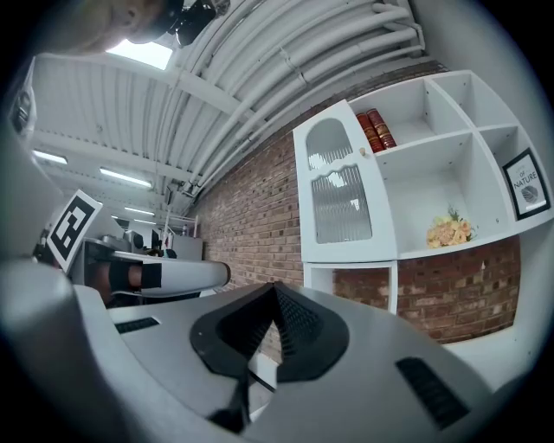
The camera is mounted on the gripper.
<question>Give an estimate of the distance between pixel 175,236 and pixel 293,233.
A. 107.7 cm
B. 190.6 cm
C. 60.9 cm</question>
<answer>B</answer>
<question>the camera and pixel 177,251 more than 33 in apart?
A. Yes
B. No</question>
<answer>A</answer>
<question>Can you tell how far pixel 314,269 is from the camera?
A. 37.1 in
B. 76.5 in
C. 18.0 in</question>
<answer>C</answer>
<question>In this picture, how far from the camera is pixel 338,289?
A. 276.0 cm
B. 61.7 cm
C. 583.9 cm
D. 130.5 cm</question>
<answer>B</answer>
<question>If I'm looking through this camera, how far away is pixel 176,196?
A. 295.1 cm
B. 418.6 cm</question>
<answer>A</answer>
